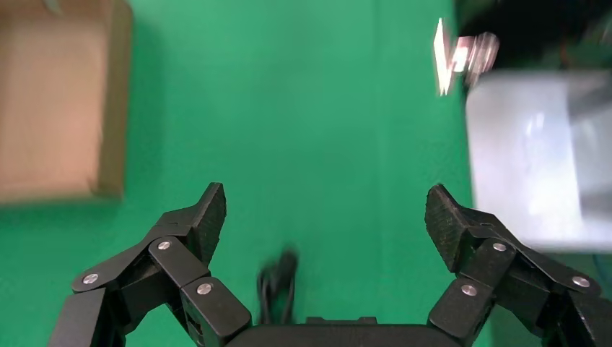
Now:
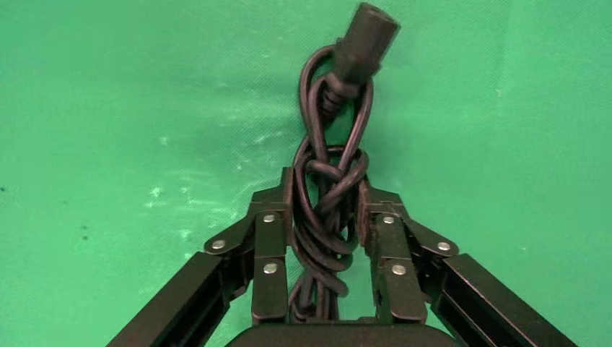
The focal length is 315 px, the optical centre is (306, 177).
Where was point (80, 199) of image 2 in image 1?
out of view
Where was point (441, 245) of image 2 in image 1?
on the gripper
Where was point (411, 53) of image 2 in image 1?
[333, 264]
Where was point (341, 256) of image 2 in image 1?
out of view
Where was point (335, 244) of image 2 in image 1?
out of view
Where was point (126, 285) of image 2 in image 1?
out of view
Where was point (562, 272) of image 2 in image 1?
out of view
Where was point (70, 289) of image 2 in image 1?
out of view
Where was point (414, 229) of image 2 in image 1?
on the gripper
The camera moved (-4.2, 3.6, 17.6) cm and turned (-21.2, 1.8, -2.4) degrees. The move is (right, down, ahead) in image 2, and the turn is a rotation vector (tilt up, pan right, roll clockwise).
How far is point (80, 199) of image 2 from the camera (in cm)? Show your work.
Same point in image 1: out of view, so can't triangulate
Estimated depth: about 18.2 cm
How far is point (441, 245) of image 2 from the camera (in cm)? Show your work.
Same point in image 1: it moves with the camera, so can't triangulate
Estimated depth: about 11.3 cm
